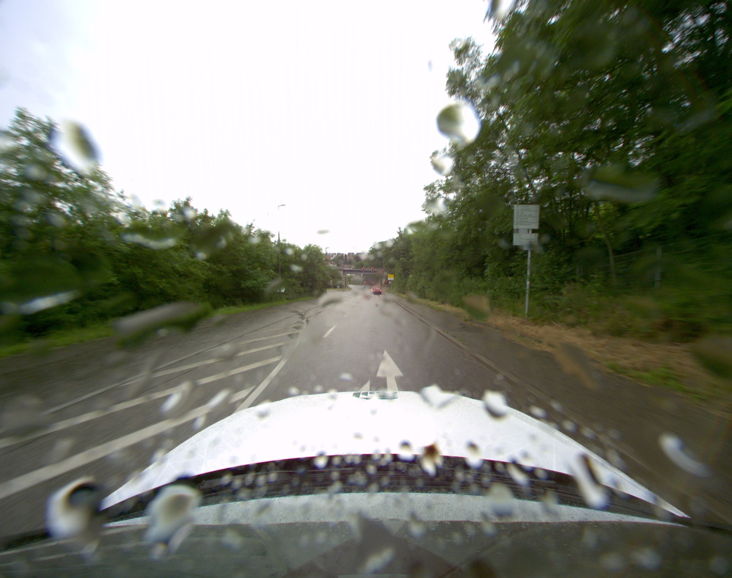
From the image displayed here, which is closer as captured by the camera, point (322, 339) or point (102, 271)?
point (322, 339)

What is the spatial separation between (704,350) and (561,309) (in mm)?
3852

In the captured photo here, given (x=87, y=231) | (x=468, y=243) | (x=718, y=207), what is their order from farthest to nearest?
(x=468, y=243) → (x=87, y=231) → (x=718, y=207)

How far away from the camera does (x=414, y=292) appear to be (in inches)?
1451

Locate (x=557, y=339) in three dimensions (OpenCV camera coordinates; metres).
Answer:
(4.72, 1.30, 6.92)

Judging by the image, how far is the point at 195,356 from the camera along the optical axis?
6089mm

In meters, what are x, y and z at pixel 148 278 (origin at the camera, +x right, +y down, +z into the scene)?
(-10.34, -0.40, 12.71)

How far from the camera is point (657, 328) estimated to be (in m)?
5.50

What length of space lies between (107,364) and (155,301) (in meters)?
9.52

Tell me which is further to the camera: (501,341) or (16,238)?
(16,238)

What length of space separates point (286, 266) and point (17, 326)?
24.8 meters

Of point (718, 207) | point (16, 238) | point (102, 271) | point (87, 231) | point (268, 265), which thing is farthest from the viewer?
point (268, 265)

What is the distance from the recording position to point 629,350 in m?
5.44

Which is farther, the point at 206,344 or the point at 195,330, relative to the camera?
the point at 195,330

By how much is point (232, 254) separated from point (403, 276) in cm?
3227

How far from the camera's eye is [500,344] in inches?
272

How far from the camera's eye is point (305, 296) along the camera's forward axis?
40.5 m

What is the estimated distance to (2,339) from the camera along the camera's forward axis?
754 cm

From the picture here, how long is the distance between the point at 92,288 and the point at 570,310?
16.9 meters

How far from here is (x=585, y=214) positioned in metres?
14.1

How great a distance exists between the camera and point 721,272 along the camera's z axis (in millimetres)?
4275

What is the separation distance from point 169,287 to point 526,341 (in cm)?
1542

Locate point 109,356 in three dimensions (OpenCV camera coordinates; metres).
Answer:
(-6.05, 1.57, 6.33)
